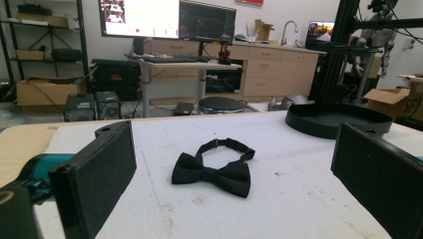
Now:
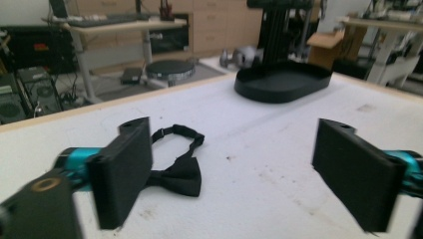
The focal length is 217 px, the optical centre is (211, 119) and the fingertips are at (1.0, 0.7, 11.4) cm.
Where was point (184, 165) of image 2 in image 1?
[236, 169]
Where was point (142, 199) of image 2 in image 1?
[194, 189]
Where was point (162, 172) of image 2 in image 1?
[215, 170]
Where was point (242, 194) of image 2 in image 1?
[290, 205]
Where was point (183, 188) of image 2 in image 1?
[233, 187]
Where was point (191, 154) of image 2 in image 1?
[242, 162]
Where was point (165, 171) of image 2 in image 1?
[218, 170]
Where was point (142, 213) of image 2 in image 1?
[194, 200]
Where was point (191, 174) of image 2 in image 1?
[242, 177]
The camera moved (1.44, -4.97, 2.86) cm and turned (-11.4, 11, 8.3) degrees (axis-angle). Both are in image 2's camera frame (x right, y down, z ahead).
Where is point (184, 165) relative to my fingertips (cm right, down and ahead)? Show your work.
Same point in image 1: (236, 169)
Lens distortion: small
Corrected for the turn = (236, 169) rotated by (11.4, -11, -8.3) degrees = (198, 124)
Parallax in y = 124 − 165 = -41 px
Pixels from centre = 124 − 119 = 5 px
Depth = (focal length × move down − pixels from centre × move ahead) ÷ parallax = (217 × (-4.97) − 5 × 2.86) ÷ (-41) = (-1078.49 − 14.3) ÷ (-41) = -1092.79 ÷ (-41) = 26.7 cm
Right of the camera = (x − centre x) × depth ÷ focal length = (184 − 211) × 26.7 ÷ 217 = -3.3 cm
Down from the camera = (y − centre y) × depth ÷ focal length = (165 − 119) × 26.7 ÷ 217 = 5.7 cm
From the fingertips = (right, down, depth) − fingertips = (-3.3, 5.7, 26.7) − (1.0, 0.7, 11.4) = (-4.3, 5.0, 15.3) cm
Between the fingers? no
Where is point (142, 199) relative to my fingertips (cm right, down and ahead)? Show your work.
Same point in image 1: (194, 189)
Lens distortion: small
Corrected for the turn = (194, 189) rotated by (11.4, -11, -8.3) degrees = (160, 150)
Parallax in y = 150 − 199 = -49 px
Pixels from centre = 150 − 119 = 31 px
Depth = (focal length × move down − pixels from centre × move ahead) ÷ parallax = (217 × (-4.97) − 31 × 2.86) ÷ (-49) = (-1078.49 − 88.66) ÷ (-49) = -1167.15 ÷ (-49) = 23.8 cm
Right of the camera = (x − centre x) × depth ÷ focal length = (142 − 211) × 23.8 ÷ 217 = -7.6 cm
Down from the camera = (y − centre y) × depth ÷ focal length = (199 − 119) × 23.8 ÷ 217 = 8.8 cm
From the fingertips = (right, down, depth) − fingertips = (-7.6, 8.8, 23.8) − (1.0, 0.7, 11.4) = (-8.6, 8.1, 12.4) cm
Between the fingers? no
